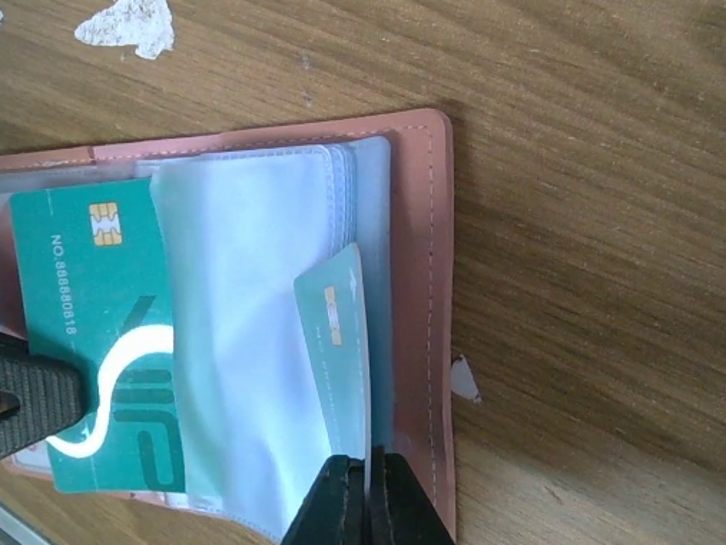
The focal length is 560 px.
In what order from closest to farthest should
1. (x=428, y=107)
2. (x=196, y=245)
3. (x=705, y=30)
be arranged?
(x=705, y=30), (x=428, y=107), (x=196, y=245)

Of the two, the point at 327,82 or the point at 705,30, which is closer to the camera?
the point at 705,30

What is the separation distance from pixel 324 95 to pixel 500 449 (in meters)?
0.089

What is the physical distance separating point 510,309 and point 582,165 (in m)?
0.032

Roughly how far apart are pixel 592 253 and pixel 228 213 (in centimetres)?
8.2

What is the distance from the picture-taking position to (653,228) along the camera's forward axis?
0.346 ft

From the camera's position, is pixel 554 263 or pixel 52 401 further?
pixel 52 401

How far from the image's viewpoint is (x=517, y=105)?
113mm

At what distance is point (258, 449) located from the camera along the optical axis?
0.143 meters

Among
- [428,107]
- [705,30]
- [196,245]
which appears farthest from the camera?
[196,245]

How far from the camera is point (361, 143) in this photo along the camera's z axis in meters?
0.122

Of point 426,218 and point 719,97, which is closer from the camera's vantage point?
point 719,97

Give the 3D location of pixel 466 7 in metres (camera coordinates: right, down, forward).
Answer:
(0.021, -0.053, 0.114)

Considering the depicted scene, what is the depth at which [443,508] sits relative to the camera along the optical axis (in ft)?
0.423

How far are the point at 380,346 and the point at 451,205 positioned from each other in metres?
0.035

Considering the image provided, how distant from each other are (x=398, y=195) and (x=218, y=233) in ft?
0.150

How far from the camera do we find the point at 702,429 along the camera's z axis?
0.106 m

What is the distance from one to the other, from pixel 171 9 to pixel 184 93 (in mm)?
21

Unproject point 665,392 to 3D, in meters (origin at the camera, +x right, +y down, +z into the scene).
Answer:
(0.059, 0.024, 0.108)

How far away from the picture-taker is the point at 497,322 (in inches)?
4.70

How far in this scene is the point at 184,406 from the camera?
0.487 feet

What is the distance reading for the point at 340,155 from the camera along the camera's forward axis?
0.122m

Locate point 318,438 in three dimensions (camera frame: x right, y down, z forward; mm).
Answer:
(-11, 41, 136)
